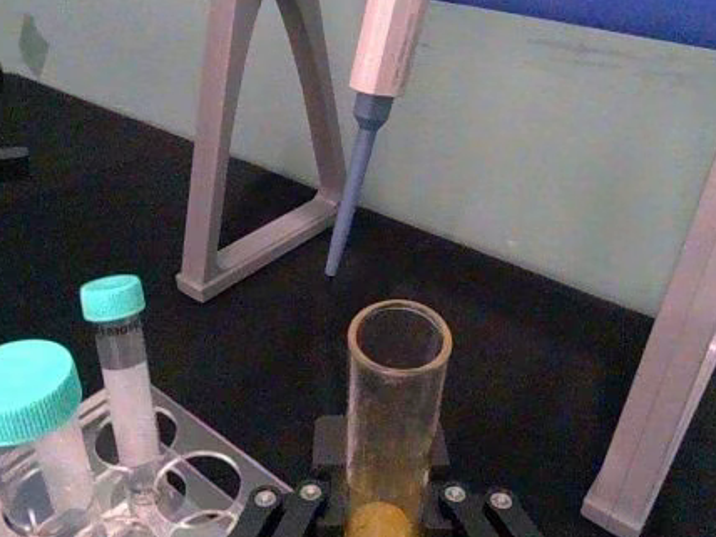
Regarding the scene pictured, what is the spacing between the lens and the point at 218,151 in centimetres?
39.7

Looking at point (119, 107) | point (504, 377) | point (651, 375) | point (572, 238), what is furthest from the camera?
point (119, 107)

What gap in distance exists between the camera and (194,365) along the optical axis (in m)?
0.390

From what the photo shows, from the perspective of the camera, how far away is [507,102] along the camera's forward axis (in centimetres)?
43.7

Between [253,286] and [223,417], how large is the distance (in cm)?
11.8

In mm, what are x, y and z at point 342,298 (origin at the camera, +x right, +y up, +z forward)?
(-11, -20, 445)

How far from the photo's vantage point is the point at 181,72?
63.0 cm

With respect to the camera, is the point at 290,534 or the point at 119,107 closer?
the point at 290,534

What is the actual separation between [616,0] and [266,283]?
28.7cm

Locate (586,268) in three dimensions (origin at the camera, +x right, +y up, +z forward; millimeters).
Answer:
(158, 0, 458)

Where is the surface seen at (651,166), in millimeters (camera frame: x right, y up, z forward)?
(179, 62, 400)

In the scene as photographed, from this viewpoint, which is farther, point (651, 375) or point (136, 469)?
point (651, 375)

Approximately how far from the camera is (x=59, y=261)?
1.552 feet

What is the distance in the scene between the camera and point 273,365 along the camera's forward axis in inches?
15.40

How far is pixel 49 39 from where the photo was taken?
745 mm

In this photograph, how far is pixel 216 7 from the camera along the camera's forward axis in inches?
14.63

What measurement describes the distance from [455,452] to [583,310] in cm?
15.7

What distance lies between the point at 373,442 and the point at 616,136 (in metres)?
0.341

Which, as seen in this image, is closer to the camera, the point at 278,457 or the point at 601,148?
the point at 278,457

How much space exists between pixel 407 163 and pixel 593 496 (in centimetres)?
28.2

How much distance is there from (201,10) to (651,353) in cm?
48.0

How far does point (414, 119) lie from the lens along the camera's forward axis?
1.598 ft

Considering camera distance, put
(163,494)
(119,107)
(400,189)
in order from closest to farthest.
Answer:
1. (163,494)
2. (400,189)
3. (119,107)
